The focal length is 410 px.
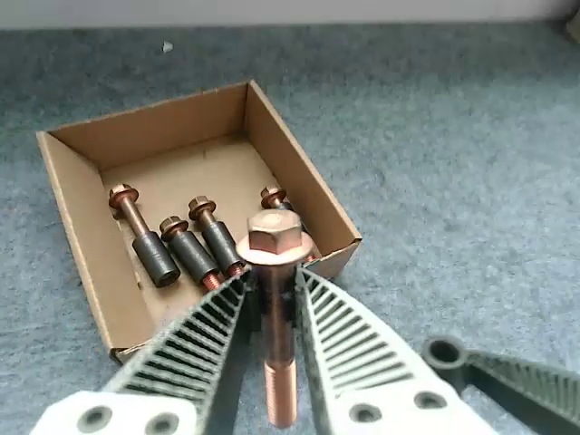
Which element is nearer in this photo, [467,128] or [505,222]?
[505,222]

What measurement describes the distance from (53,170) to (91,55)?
0.594 ft

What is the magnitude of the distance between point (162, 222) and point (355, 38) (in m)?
0.301

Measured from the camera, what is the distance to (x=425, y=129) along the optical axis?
0.384 meters

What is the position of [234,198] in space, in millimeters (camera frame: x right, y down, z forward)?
(-42, -14, 310)

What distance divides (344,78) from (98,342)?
314 mm

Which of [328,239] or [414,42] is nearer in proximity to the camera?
[328,239]

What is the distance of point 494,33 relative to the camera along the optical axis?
0.487 meters

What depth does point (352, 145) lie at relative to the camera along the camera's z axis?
360 mm

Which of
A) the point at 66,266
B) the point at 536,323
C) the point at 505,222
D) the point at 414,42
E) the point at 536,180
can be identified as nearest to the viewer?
the point at 66,266

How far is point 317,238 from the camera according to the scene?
294 mm

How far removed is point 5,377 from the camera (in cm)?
22.7

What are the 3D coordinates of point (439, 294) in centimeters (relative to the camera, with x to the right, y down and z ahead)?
(10.8, 5.6, 29.5)

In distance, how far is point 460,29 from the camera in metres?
0.480

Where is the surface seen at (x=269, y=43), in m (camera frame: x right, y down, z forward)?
(-0.020, -0.176, 0.414)

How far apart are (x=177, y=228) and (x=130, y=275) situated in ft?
0.133

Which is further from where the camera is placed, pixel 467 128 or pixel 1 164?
pixel 467 128

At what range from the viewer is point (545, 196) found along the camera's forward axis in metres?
0.362

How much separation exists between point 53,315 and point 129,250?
5.8cm

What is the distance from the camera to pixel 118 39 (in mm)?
383

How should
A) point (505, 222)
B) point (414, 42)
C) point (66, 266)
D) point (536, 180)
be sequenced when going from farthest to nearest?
point (414, 42) → point (536, 180) → point (505, 222) → point (66, 266)

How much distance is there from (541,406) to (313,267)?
130mm

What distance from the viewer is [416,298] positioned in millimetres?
291
